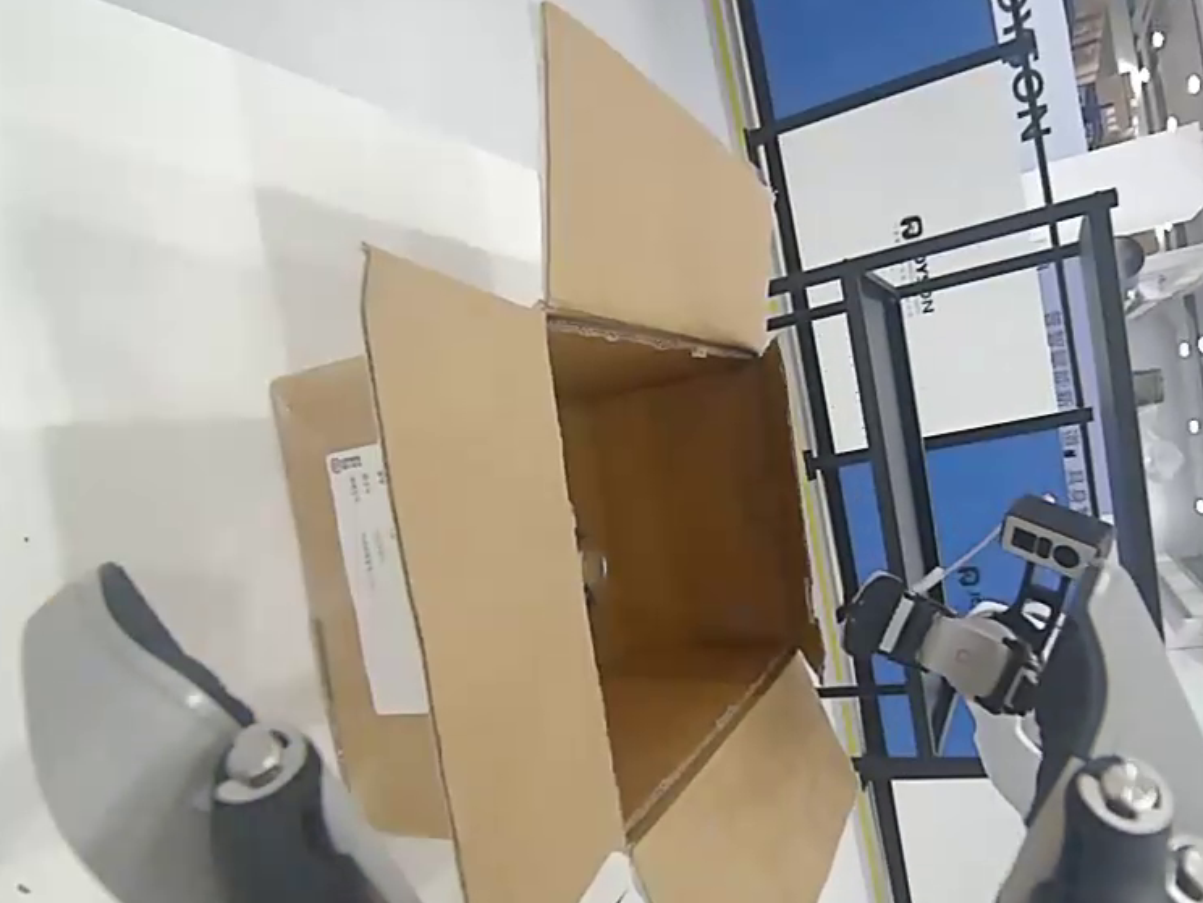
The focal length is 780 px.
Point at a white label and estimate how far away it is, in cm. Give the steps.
Location: (388, 643)
Endpoints: (351, 449), (402, 714)
Size in the image = √((402 − 351)² + (714 − 449)²) = 270 px
Physical size ≈ 12.8 cm
Distance = focal length × physical size ÷ size in the image = 780 × 12.8 ÷ 270 = 37.0 cm
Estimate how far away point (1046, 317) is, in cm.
295.2
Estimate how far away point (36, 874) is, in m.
0.261
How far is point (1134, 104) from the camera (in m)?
4.486
